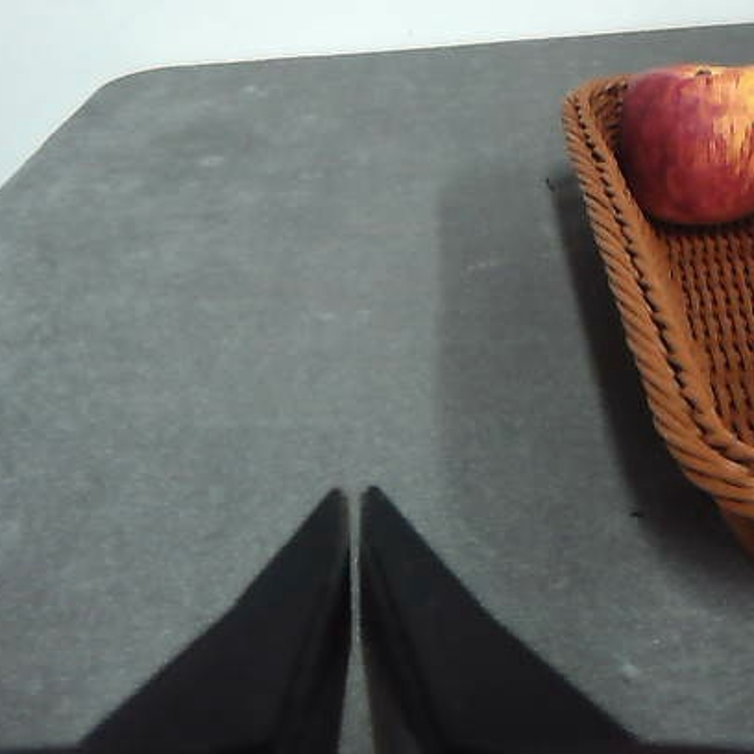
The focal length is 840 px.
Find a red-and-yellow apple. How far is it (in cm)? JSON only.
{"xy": [701, 124], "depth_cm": 35.2}
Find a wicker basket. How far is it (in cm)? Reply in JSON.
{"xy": [751, 318], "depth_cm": 32.9}
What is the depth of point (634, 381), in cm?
32.0
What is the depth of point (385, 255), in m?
0.420
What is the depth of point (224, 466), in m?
0.303
